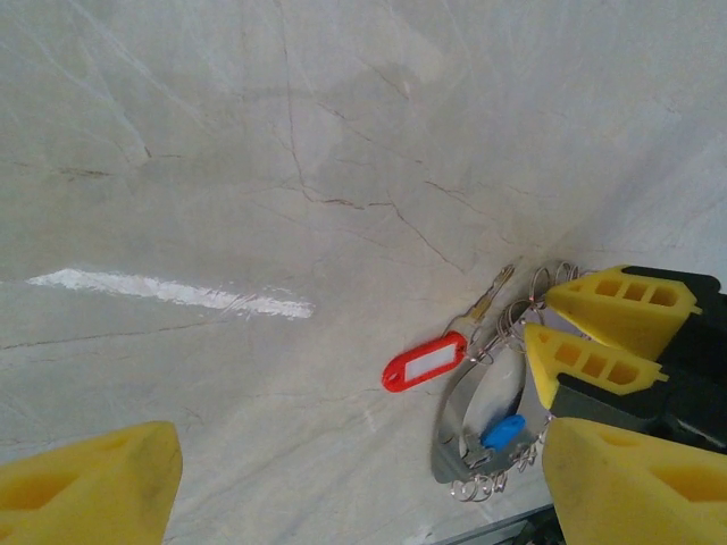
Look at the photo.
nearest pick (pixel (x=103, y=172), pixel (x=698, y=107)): Pixel (x=103, y=172)
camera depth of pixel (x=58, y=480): 3 inches
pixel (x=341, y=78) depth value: 5 inches
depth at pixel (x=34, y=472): 3 inches
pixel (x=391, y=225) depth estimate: 7 inches
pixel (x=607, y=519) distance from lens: 3 inches
